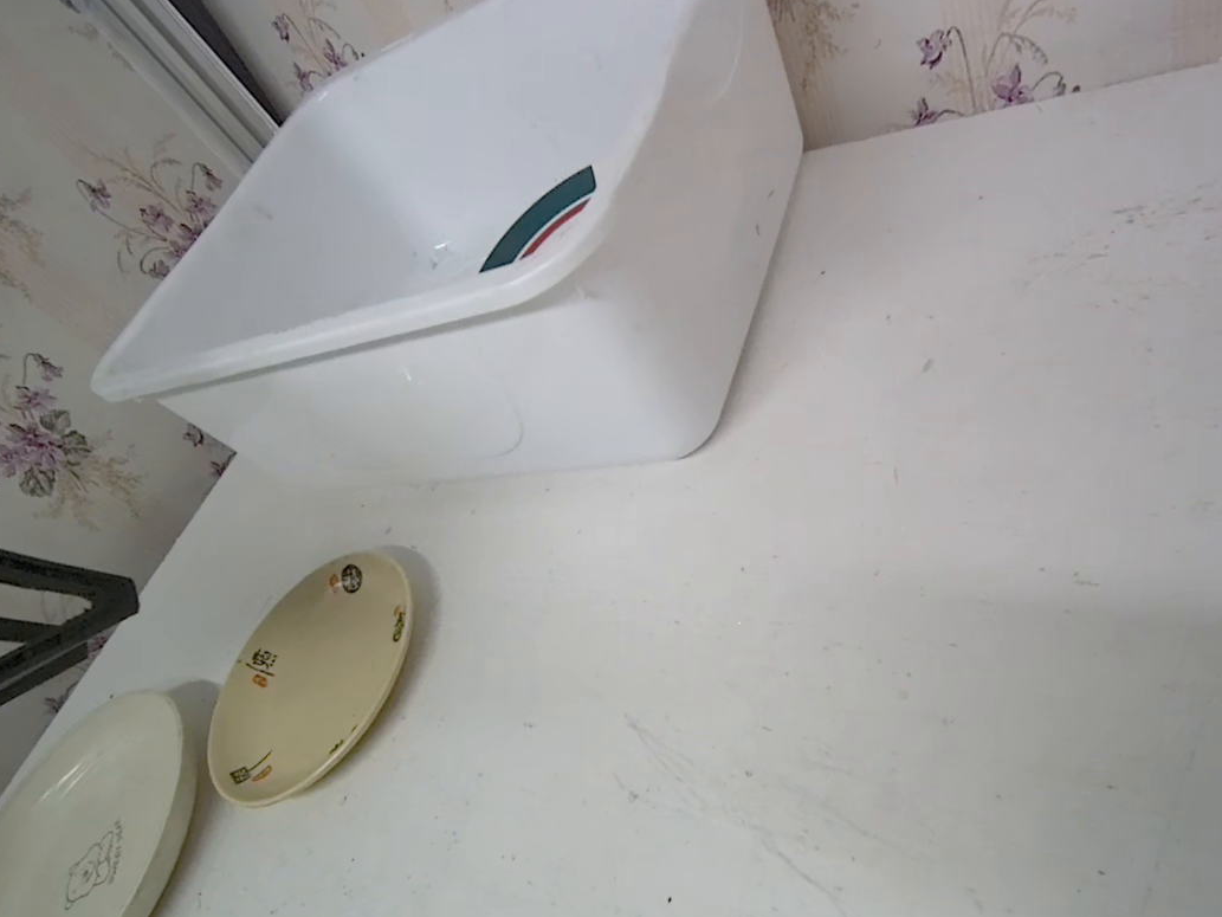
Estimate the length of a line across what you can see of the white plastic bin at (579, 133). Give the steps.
True size ≈ 41.4 cm
Edges: (206, 429), (794, 113)
Apparent size = √((794 - 206)² + (429 - 113)²) = 668 px
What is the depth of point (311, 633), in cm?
50.5
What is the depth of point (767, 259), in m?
0.467
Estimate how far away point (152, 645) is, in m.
0.608
